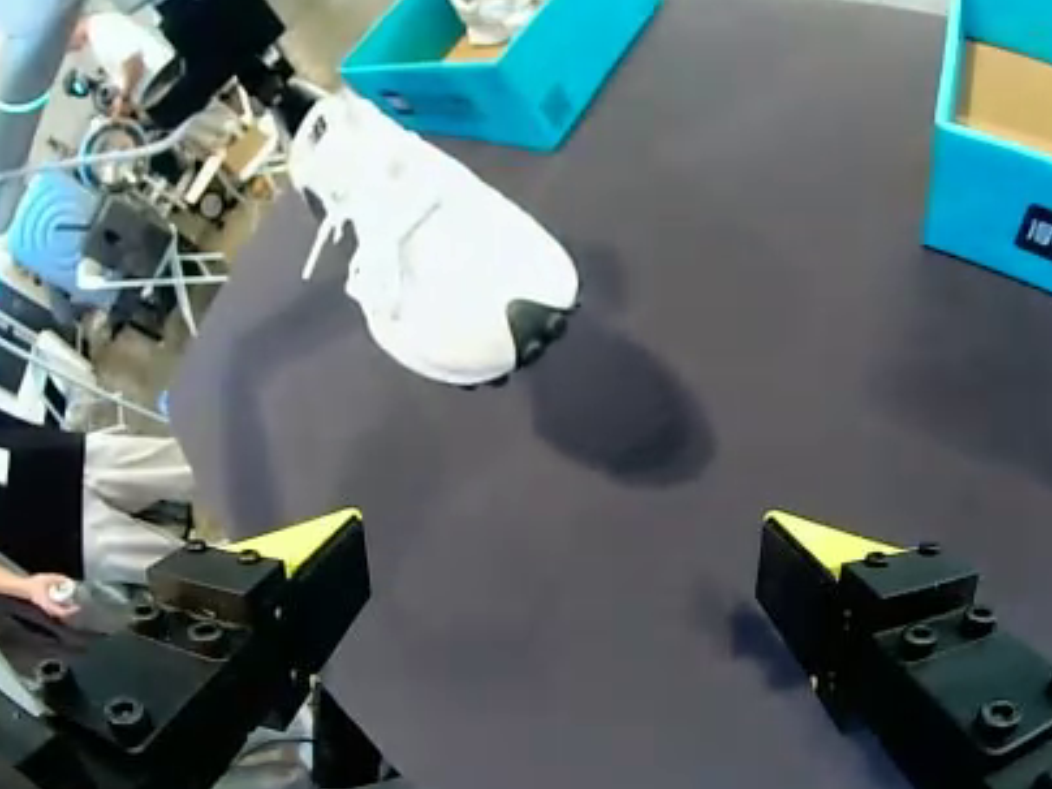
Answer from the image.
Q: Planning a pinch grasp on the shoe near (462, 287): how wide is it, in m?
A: about 0.092 m
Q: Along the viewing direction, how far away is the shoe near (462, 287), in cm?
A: about 24.4 cm
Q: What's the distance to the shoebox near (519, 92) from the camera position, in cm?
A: about 54.3 cm
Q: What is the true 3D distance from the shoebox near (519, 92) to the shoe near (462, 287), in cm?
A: about 37.6 cm
